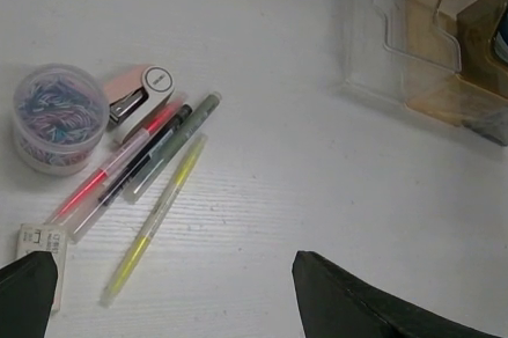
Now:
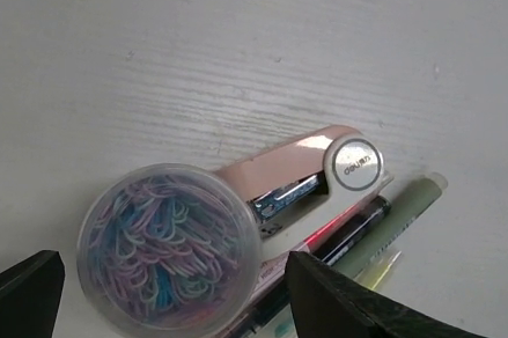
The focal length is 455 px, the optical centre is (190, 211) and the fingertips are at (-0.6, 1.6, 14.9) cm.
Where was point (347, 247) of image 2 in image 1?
[171, 129]
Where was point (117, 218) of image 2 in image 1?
[33, 95]
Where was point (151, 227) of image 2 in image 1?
[51, 99]
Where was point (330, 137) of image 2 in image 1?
[143, 67]
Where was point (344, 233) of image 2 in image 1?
[169, 123]
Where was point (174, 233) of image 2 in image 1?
[64, 102]
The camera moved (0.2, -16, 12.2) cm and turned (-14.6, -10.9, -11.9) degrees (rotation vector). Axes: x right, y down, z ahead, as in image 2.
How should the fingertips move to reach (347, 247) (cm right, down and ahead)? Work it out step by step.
In image 1: (171, 129)
Lens distortion: small
Without the rotation = (171, 129) rotated by (14.6, 10.9, 11.9) degrees = (292, 6)
Disparity in y = 6 − 247 = -241 px
Pixels from centre = 6 − 211 = -205 px
Depth = (focal length × move down − pixels from centre × move ahead) ÷ disparity = (455 × (-16) − (-205) × 12.2) ÷ (-241) = (-7280 − (-2501)) ÷ (-241) = -4779 ÷ (-241) = 19.8 cm
Right of the camera = (x − centre x) × depth ÷ focal length = (347 − 190) × 19.8 ÷ 455 = 6.8 cm
Down from the camera = (y − centre y) × depth ÷ focal length = (247 − 211) × 19.8 ÷ 455 = 1.6 cm
Offset = (right, down, depth) − fingertips = (6.8, 1.6, 19.8) − (-0.6, 1.6, 14.9) = (7.4, 0.0, 4.9) cm
Would closing now pinch that exact spot? no
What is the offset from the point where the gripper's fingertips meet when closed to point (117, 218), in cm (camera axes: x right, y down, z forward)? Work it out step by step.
In image 1: (33, 95)
Lens distortion: small
Without the rotation = (33, 95) rotated by (14.6, 10.9, 11.9) degrees = (154, -56)
Disparity in y = -56 − 218 = -274 px
Pixels from centre = -56 − 211 = -267 px
Depth = (focal length × move down − pixels from centre × move ahead) ÷ disparity = (455 × (-16) − (-267) × 12.2) ÷ (-274) = (-7280 − (-3257.4)) ÷ (-274) = -4022.6 ÷ (-274) = 14.7 cm
Right of the camera = (x − centre x) × depth ÷ focal length = (117 − 190) × 14.7 ÷ 455 = -2.4 cm
Down from the camera = (y − centre y) × depth ÷ focal length = (218 − 211) × 14.7 ÷ 455 = 0.2 cm
Offset = (right, down, depth) − fingertips = (-2.4, 0.2, 14.7) − (-0.6, 1.6, 14.9) = (-1.8, -1.4, -0.2) cm
Would closing now pinch that exact spot? maybe
